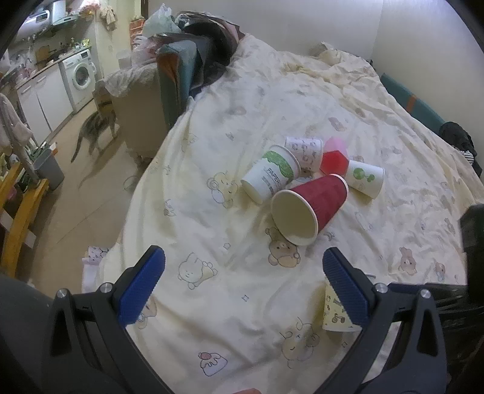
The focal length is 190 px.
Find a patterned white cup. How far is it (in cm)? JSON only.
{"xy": [304, 151], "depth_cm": 33.3}
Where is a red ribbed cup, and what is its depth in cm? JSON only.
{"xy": [309, 209], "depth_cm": 22.3}
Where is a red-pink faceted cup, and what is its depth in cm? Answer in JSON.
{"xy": [334, 158], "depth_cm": 34.6}
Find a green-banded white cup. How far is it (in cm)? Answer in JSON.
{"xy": [271, 177], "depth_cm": 28.0}
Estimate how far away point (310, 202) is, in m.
0.228
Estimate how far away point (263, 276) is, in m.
0.231
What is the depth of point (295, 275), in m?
0.238
